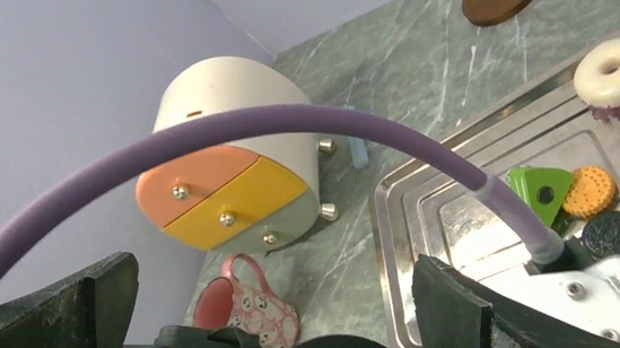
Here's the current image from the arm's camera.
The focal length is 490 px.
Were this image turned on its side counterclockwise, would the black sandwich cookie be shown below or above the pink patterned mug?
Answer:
above
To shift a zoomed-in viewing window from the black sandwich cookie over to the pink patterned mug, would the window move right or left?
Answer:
left
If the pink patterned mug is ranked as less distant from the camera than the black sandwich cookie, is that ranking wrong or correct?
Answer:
wrong
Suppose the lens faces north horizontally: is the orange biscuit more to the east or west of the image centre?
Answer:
east
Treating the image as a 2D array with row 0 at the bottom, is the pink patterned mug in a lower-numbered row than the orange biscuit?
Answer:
yes
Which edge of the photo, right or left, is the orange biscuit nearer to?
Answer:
right
